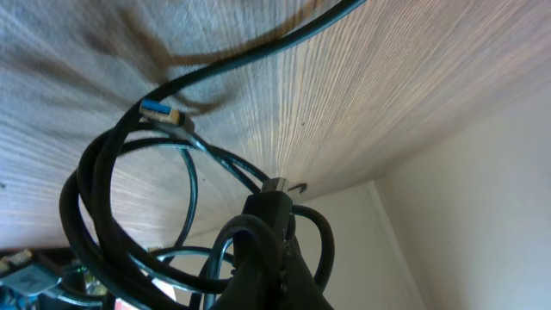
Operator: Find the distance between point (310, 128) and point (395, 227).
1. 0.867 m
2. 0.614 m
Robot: 1
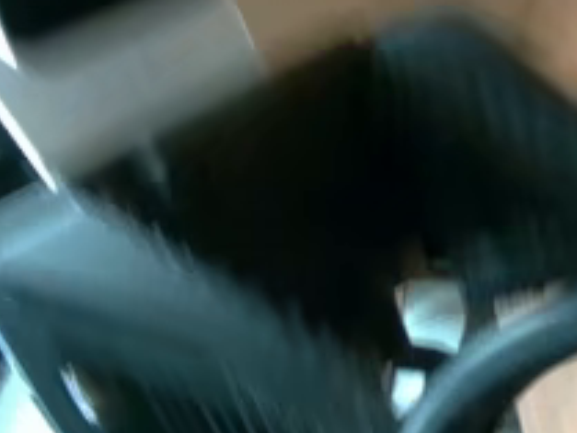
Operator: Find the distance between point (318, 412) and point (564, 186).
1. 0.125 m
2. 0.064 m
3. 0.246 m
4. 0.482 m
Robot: 2
